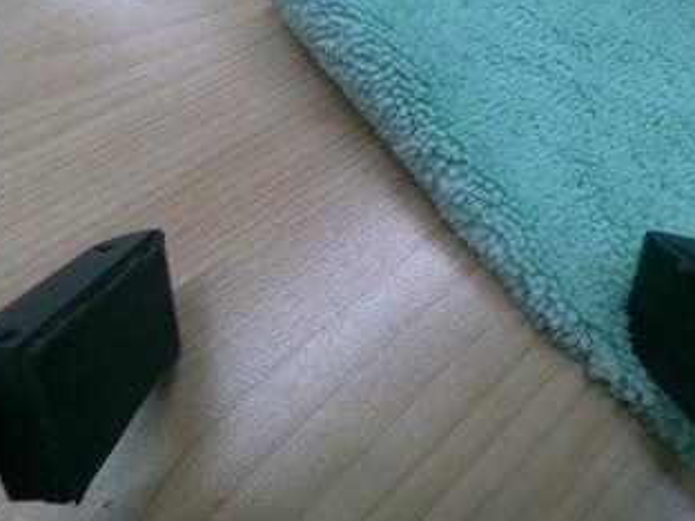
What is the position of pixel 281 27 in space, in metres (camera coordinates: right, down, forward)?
(-0.018, -0.064, 0.133)

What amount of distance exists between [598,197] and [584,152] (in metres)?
0.011

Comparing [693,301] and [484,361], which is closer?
[693,301]

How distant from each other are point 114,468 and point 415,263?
0.070 m

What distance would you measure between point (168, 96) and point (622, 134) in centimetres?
10.8

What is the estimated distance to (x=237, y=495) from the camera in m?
0.087

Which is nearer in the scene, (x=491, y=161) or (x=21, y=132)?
(x=491, y=161)

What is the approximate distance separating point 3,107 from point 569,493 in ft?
0.503

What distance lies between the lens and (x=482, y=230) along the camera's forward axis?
9.2cm

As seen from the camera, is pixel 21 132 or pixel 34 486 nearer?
pixel 34 486

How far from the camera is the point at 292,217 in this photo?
0.109m

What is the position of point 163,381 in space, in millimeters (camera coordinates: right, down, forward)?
(-36, 24, 95)

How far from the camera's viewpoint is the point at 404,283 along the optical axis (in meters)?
0.103

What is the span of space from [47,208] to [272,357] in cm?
6.3

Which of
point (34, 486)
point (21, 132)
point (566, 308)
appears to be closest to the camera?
point (34, 486)

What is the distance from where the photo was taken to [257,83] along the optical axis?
0.125 meters

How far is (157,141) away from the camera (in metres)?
0.118

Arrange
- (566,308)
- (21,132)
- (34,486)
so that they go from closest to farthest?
(34,486) < (566,308) < (21,132)

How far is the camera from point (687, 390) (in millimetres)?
72

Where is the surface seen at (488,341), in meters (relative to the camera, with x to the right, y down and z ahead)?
(0.029, 0.017, 0.097)

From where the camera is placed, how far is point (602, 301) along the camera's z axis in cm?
8.7

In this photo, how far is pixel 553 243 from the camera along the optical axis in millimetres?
91
